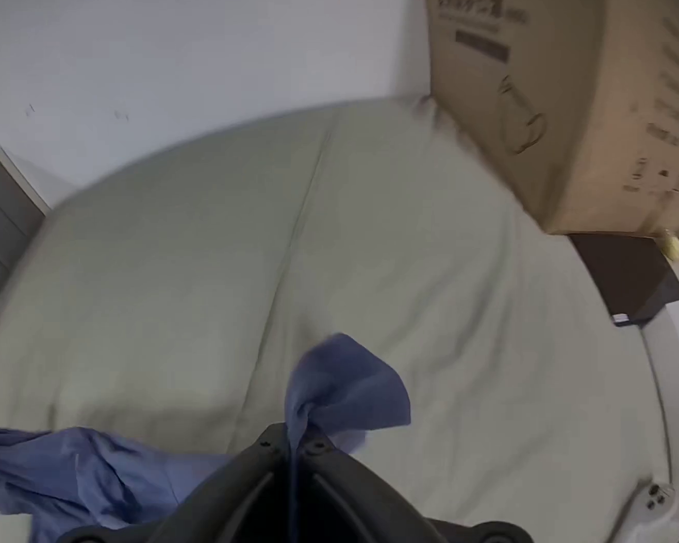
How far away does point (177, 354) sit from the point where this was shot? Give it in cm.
Maybe 31 cm.

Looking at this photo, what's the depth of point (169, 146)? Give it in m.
About 0.79 m from the camera.

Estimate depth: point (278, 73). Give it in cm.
69 cm from the camera.

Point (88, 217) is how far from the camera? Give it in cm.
Looks like 61 cm.

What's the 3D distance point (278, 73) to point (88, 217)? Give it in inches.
They're about 26 in apart.

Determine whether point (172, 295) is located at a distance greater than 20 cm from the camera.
yes

